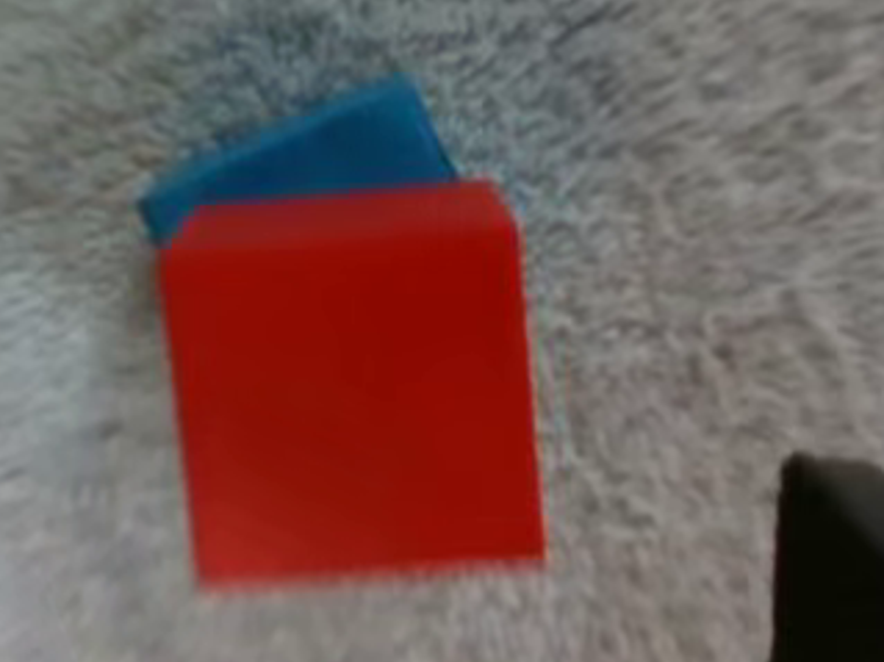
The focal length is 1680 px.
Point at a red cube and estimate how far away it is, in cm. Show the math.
Pixel: (356, 380)
Edges: (179, 401), (526, 369)
Apparent size = √((526 − 179)² + (401 − 369)²) = 348 px
Real size ≈ 3.6 cm
Depth = focal length × real size / apparent size = 1680 × 3.6 / 348 = 17.4 cm
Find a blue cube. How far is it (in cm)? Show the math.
Pixel: (303, 162)
Edges: (149, 189), (430, 126)
Apparent size = √((430 − 149)² + (189 − 126)²) = 288 px
Real size ≈ 3.5 cm
Depth = focal length × real size / apparent size = 1680 × 3.5 / 288 = 20.4 cm
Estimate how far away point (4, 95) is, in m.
0.240
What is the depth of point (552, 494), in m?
0.245
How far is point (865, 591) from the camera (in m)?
0.101
